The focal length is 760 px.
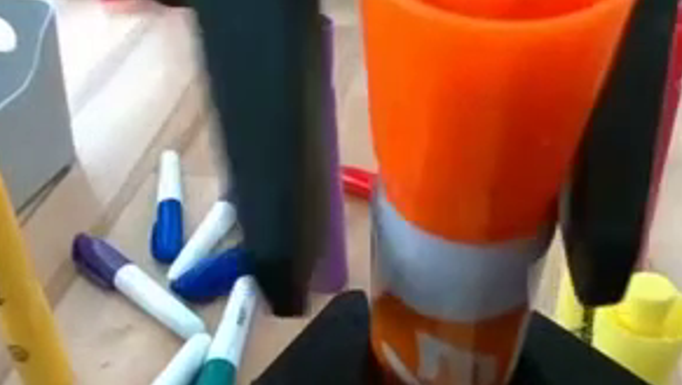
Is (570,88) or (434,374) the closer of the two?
(570,88)

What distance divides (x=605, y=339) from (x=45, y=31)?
0.315 m

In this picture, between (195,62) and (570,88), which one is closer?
(570,88)

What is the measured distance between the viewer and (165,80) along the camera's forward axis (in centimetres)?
48.7

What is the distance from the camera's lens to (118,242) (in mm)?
354

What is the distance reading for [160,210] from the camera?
0.355 metres

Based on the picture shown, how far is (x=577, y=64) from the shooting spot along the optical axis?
0.053 metres

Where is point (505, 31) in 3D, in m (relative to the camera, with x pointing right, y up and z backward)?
(0.011, 0.011, -0.051)

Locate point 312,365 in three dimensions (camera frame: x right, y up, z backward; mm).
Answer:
(-3, -19, -82)

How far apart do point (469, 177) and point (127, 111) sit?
0.421 metres

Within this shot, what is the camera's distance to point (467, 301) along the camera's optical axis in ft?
0.239

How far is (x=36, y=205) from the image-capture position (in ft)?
1.248

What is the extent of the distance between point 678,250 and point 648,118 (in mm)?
287

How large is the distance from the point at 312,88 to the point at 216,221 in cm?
27.7

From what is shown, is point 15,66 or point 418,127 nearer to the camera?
point 418,127

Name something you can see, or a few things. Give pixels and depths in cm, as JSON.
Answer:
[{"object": "orange cap", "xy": [505, 50], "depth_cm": 5.2}]

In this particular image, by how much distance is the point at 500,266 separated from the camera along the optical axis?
0.070 metres

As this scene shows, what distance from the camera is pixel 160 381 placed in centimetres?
27.0
